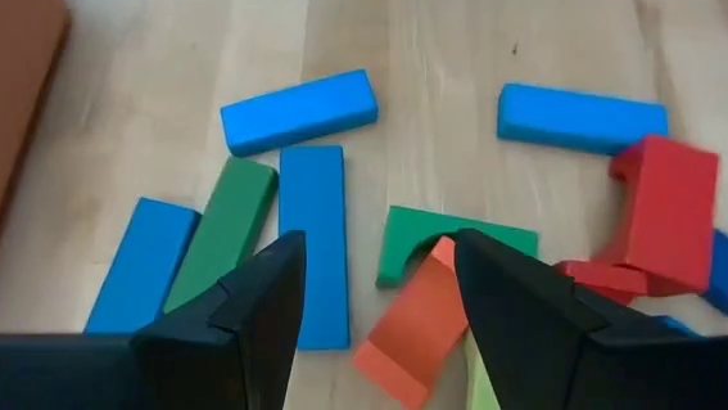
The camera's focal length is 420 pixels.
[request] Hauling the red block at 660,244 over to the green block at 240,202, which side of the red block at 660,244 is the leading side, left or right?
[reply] Left.
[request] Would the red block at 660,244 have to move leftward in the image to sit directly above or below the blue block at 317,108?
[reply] Yes.
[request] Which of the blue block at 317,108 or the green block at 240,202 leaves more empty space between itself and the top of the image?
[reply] The green block.
